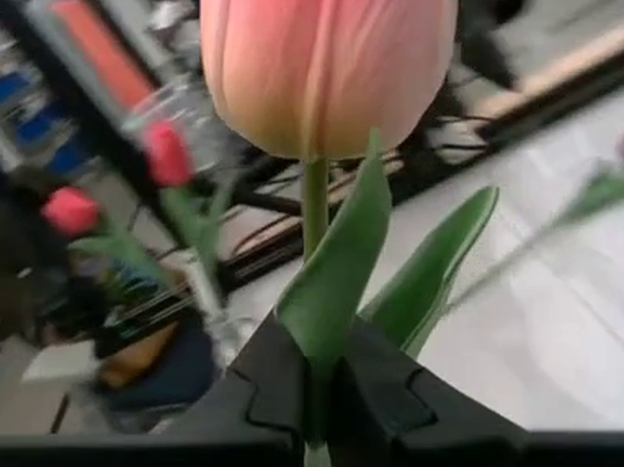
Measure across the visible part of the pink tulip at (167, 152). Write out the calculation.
Real span ≈ 5.8 cm
Edges: (162, 123), (175, 187)
Span in pixels = √((175 - 162)² + (187 - 123)²) = 65 px
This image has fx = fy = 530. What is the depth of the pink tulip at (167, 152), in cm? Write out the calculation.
Depth = focal length × real span / span in pixels = 530 × 5.8 / 65 = 47.3 cm
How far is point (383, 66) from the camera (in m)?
0.08
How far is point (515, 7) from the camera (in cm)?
40.3
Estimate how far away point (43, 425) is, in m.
2.41
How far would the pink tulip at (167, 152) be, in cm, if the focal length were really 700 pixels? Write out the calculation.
Depth = focal length × real span / span in pixels = 700 × 5.8 / 65 = 62.5 cm
